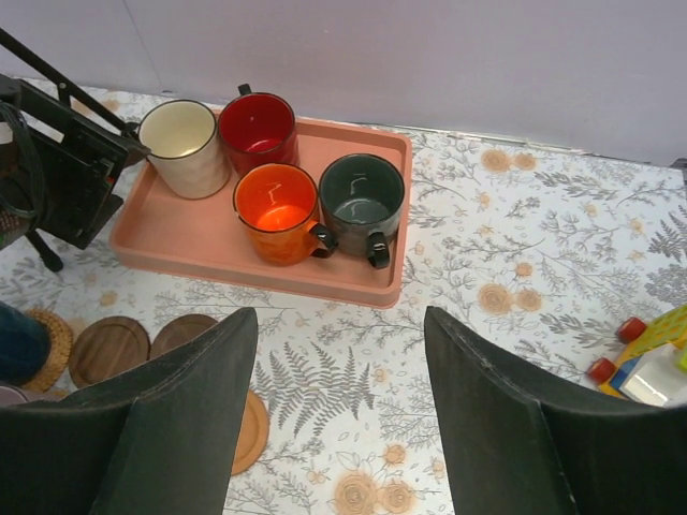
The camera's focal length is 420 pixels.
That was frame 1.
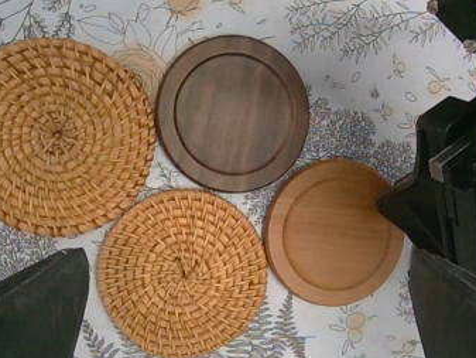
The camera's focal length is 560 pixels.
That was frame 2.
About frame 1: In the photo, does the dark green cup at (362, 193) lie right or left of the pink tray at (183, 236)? right
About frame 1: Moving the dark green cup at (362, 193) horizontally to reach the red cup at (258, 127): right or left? left
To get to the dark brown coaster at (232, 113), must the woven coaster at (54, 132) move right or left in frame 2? right
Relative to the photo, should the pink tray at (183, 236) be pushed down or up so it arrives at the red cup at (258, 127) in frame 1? up
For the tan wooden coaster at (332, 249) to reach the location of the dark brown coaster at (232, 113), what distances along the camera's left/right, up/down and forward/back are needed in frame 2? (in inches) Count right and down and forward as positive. (-2.4, -3.1, -0.8)
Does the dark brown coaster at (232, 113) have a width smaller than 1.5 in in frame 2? no
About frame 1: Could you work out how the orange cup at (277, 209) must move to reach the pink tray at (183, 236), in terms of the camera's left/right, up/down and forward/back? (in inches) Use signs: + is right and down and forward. (-4.6, 1.3, 0.0)
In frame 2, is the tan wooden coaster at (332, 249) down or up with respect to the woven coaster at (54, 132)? down
